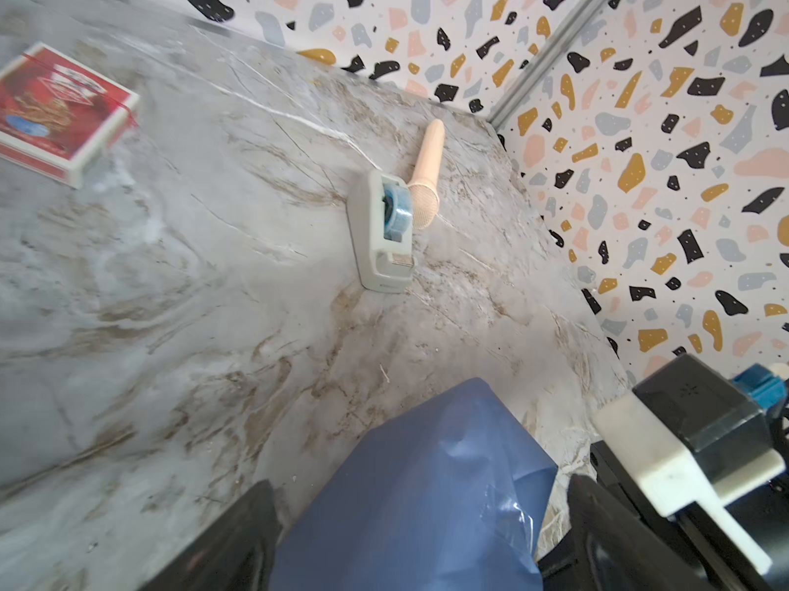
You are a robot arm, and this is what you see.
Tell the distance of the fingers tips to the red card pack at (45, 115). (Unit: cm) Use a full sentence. The Euclidean distance from the gripper fingertips to the red card pack at (45, 115) is 33.1 cm.
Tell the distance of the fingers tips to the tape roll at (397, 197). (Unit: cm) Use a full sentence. The Euclidean distance from the gripper fingertips to the tape roll at (397, 197) is 28.7 cm.
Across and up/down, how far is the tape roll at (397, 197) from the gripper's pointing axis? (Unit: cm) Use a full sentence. In gripper coordinates, pointing the fingers straight at the tape roll at (397, 197) calls for a shift of 2.4 cm left and 3.4 cm up.
